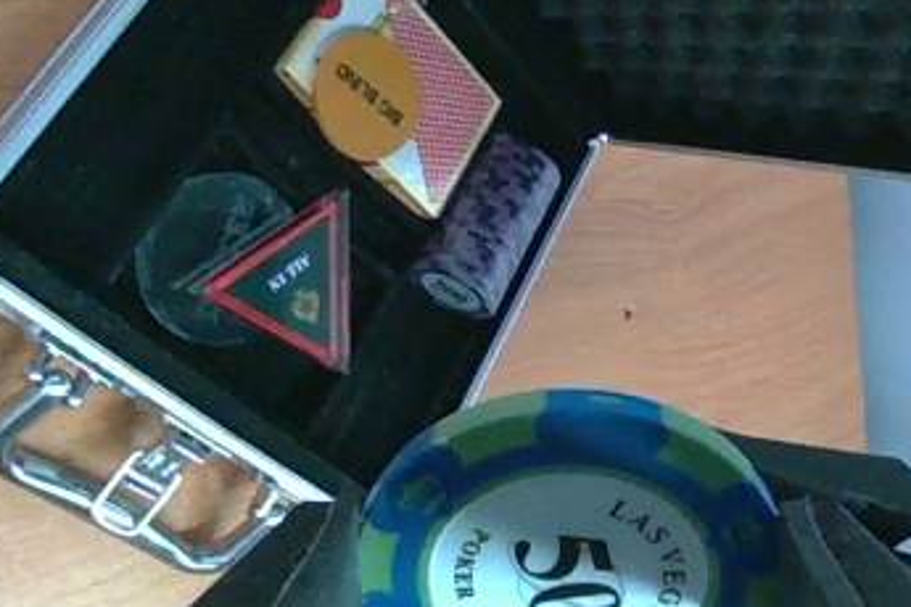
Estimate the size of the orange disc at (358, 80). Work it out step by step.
Real size ≈ 4.7 cm
Edges: (337, 38), (392, 148)
Apparent size = √((392 − 337)² + (148 − 38)²) = 123 px
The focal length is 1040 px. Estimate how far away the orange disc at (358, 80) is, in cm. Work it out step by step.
Distance from the camera = focal length × real size ÷ apparent size = 1040 × 4.7 ÷ 123 = 39.7 cm
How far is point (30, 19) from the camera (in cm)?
32.9
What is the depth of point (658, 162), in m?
0.58
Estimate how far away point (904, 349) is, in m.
0.83
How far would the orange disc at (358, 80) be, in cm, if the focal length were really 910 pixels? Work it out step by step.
Distance from the camera = focal length × real size ÷ apparent size = 910 × 4.7 ÷ 123 = 34.8 cm
